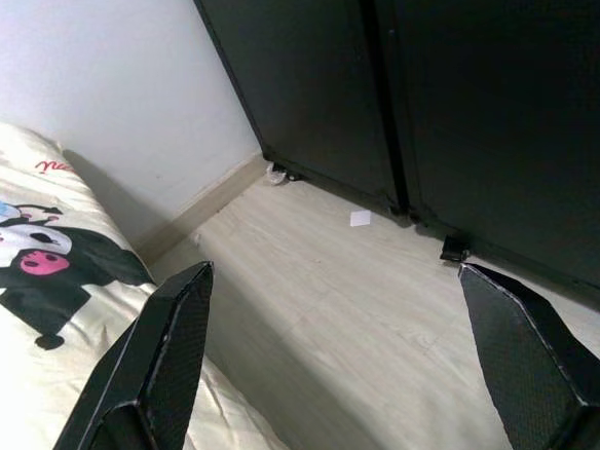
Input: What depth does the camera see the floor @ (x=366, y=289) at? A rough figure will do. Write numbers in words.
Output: eighty-eight centimetres
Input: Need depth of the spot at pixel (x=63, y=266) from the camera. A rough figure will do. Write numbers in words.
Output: forty-three centimetres
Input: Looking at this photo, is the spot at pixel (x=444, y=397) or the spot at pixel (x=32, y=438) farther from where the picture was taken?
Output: the spot at pixel (x=444, y=397)
